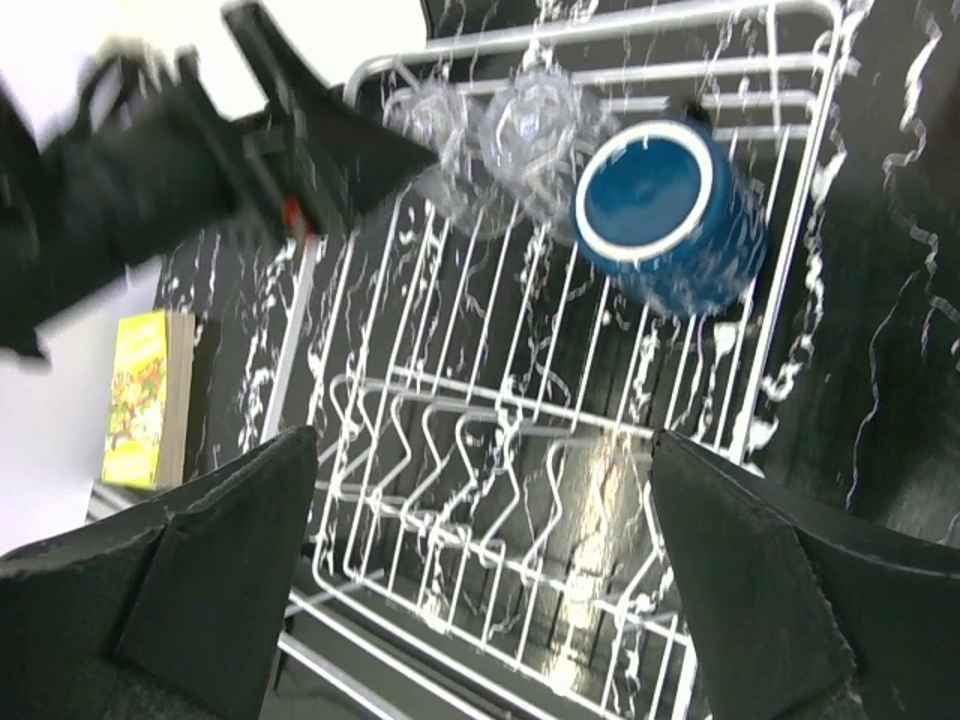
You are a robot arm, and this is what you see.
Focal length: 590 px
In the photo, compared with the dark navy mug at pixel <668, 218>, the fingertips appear lower.
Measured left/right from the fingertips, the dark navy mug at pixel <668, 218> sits 9.0 cm to the right.
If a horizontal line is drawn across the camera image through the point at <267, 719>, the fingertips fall above it.
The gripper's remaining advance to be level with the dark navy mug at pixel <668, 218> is 15.3 cm.
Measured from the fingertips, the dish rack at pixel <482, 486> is 30.5 cm away.
